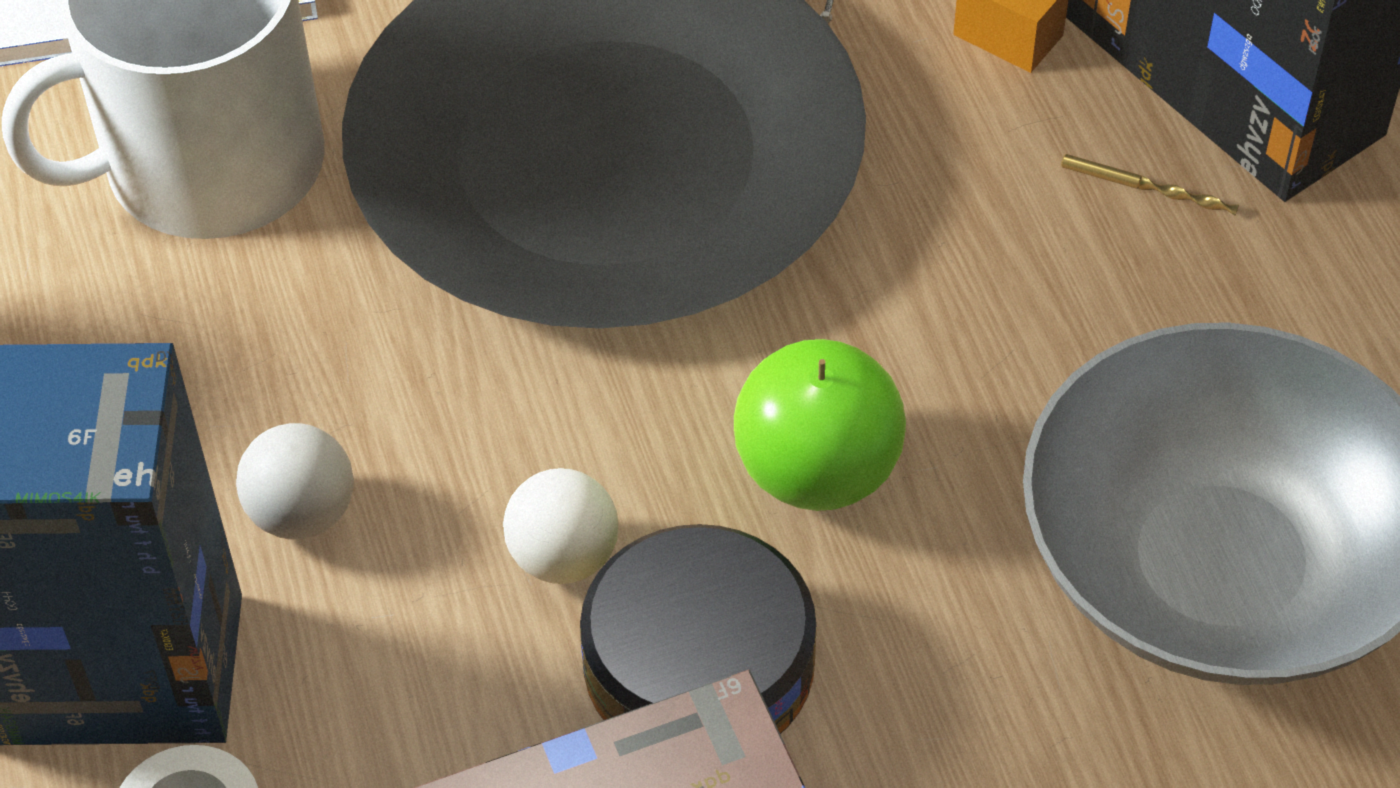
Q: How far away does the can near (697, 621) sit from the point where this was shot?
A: 989 mm
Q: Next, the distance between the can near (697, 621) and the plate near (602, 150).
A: 256 mm
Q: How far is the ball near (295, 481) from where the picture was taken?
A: 1021 mm
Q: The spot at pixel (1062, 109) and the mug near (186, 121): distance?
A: 368 mm
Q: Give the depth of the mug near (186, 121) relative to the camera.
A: 1083 mm
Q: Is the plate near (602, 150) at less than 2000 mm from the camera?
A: yes
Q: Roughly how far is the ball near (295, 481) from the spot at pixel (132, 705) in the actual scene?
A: 103 mm
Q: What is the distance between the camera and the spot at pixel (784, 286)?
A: 1123 mm
